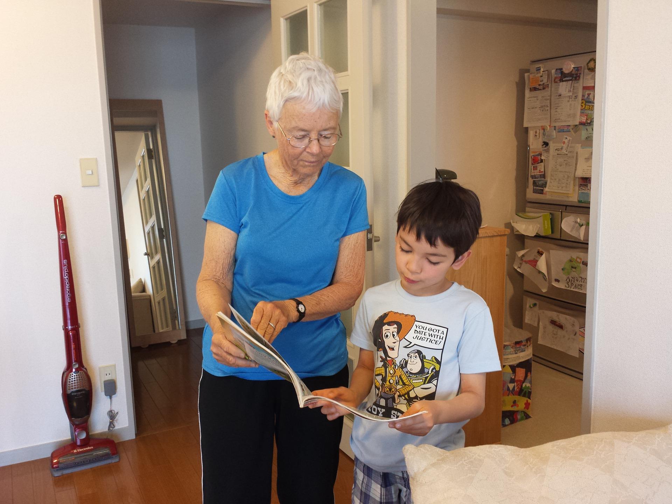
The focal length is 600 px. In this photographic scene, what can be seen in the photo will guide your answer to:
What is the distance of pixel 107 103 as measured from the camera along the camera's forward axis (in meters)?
2.71

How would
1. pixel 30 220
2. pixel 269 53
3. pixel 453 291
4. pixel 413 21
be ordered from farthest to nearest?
pixel 269 53, pixel 30 220, pixel 413 21, pixel 453 291

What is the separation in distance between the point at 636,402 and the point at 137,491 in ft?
6.34

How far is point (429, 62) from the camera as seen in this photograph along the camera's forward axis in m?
2.23

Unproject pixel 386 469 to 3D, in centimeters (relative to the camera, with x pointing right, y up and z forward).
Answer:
(11, -46, 126)

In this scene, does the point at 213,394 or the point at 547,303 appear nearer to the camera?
the point at 213,394

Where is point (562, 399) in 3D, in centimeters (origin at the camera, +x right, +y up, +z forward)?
(123, -80, 324)

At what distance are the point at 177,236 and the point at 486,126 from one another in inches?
95.9

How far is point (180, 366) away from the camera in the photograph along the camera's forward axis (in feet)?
12.8

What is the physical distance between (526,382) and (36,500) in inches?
86.3

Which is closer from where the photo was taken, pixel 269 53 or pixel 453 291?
pixel 453 291

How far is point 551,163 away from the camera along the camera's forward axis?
3.57 m

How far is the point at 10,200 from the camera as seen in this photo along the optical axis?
2.54 metres

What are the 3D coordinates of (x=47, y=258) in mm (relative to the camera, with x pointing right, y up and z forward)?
(-1263, -27, 2617)

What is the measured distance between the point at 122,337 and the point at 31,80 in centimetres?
119

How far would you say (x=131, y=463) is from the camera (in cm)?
265

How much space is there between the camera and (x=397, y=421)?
1043 mm

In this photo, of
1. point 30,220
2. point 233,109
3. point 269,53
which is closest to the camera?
point 30,220

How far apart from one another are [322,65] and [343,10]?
45.8 inches

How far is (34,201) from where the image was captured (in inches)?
102

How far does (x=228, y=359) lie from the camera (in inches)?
43.6

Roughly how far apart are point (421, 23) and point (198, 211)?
299cm

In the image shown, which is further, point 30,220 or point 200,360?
point 200,360
